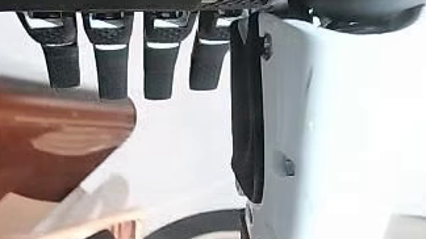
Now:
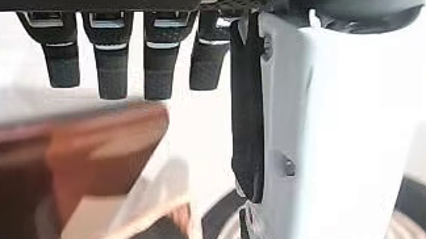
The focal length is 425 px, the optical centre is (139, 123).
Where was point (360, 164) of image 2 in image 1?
on the gripper
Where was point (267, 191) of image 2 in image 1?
on the gripper
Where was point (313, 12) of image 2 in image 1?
on the gripper
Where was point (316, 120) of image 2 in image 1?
on the gripper
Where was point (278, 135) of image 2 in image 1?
on the gripper
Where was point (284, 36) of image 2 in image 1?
on the gripper
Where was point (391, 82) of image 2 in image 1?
on the gripper
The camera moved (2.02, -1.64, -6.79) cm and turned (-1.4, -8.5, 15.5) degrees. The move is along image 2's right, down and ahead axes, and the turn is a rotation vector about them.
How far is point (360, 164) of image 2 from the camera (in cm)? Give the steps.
Same point in image 1: it moves with the camera, so can't triangulate
Depth by eye ≈ 6.2 cm
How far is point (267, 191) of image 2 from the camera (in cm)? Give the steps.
Same point in image 1: it moves with the camera, so can't triangulate
Depth by eye ≈ 7.5 cm
